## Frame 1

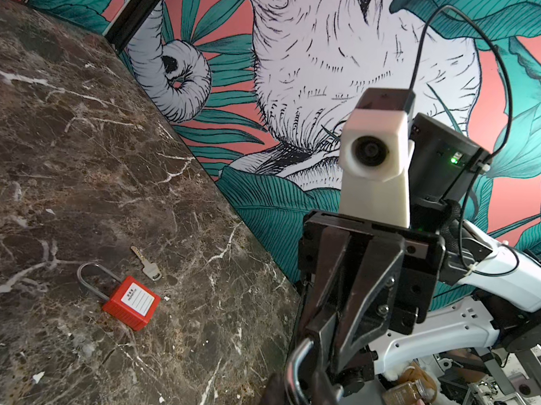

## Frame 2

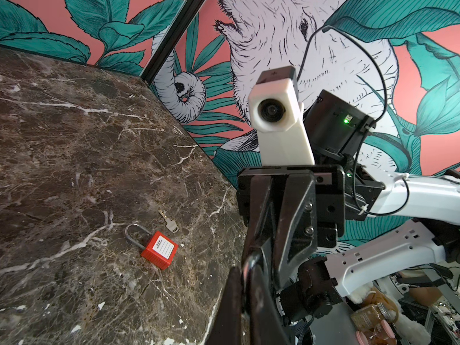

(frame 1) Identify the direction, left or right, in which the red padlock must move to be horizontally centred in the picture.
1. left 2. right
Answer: 2.
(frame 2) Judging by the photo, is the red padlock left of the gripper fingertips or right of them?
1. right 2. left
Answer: 2.
